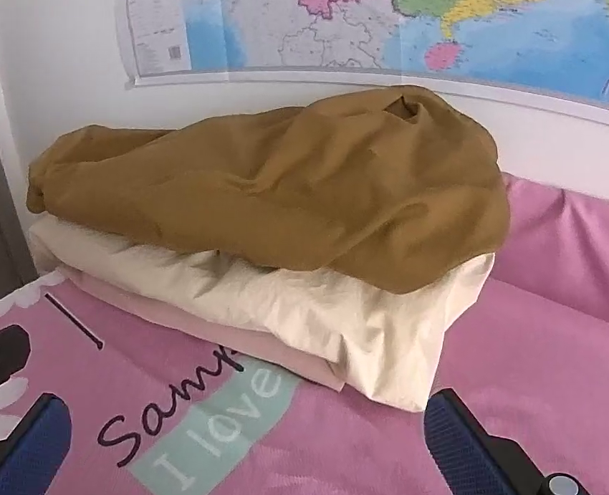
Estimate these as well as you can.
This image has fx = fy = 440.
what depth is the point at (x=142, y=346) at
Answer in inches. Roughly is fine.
~12 in
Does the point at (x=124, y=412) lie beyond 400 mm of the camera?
Nope
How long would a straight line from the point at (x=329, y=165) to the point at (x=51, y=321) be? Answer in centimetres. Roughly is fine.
~27 cm
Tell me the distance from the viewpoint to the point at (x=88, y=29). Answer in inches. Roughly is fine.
~27 in
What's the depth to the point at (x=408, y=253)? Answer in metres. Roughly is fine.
~0.23 m
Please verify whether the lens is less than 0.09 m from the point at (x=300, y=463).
Nope
